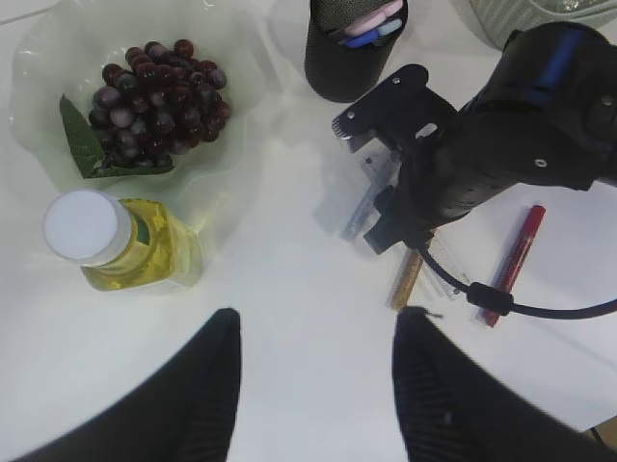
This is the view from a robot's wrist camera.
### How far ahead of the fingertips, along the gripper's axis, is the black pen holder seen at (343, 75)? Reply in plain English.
The forward distance from the fingertips along the gripper's pointing direction to the black pen holder seen at (343, 75) is 35.4 centimetres.

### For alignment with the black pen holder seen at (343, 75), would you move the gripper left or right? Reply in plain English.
With the gripper as reference, the black pen holder seen at (343, 75) sits to the right.

